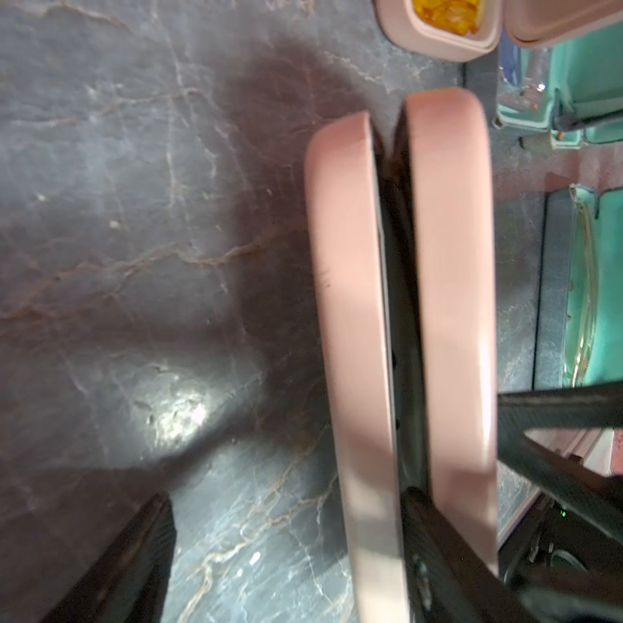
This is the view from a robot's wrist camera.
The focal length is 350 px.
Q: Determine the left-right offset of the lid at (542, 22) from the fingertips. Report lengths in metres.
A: 0.107 metres right.
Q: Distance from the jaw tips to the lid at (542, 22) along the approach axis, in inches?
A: 4.7 inches.
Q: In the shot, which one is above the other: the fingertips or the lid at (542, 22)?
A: The lid at (542, 22).
